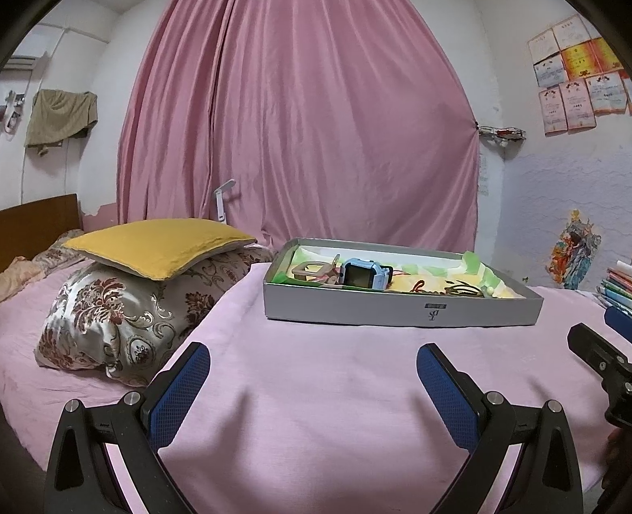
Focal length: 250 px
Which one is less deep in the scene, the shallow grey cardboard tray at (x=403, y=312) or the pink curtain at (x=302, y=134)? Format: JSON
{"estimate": "shallow grey cardboard tray"}
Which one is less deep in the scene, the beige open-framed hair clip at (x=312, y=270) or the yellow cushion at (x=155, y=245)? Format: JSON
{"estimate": "beige open-framed hair clip"}
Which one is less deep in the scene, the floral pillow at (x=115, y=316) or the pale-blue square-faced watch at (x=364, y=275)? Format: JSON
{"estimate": "pale-blue square-faced watch"}
